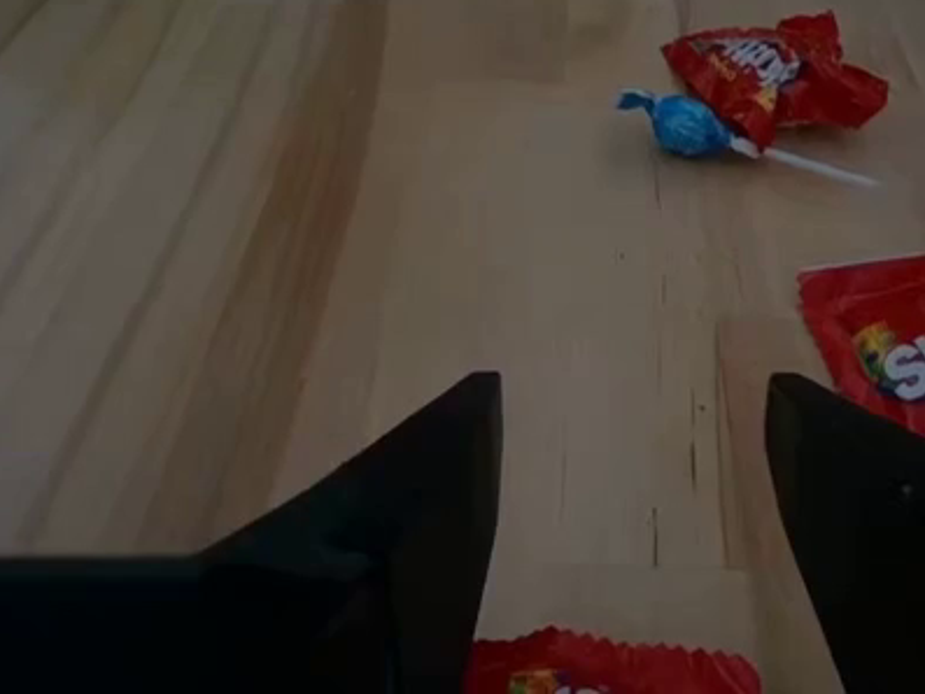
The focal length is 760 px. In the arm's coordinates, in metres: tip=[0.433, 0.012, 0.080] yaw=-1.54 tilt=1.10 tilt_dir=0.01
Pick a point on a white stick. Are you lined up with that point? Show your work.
White stick: at (818, 168)
Where the gripper would land, going straight down: (606, 607)
Gap right in the image ≈ 0.075 m
Gap up in the image ≈ 0.145 m
Image right, in the arm's axes = (cos(yaw), sin(yaw)) = (cos(-1.54), sin(-1.54)) = (0.031, -1.000)
Image up, in the arm's axes = (-sin(yaw), cos(yaw)) = (1.000, 0.031)
Move = gap right × image right + gap up × image up = 0.075 × (0.031, -1.000) + 0.145 × (1.000, 0.031) = (0.147, -0.071) m
New position = tip + move = (0.433, 0.012) + (0.147, -0.071) = (0.580, -0.059) m
Length of the move = √(0.147² + (-0.071)²) = 0.163 m
Lined up (within 0.02 m)? 0.163 ≥ 0.02, so no
